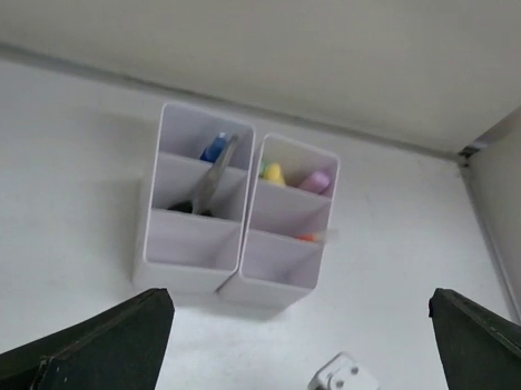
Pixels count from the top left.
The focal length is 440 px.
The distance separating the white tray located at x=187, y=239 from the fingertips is 342 mm.
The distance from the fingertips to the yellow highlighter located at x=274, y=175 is 340 mm.
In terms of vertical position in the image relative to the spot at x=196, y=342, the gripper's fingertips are further up.
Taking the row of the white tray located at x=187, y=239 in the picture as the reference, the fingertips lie below it.
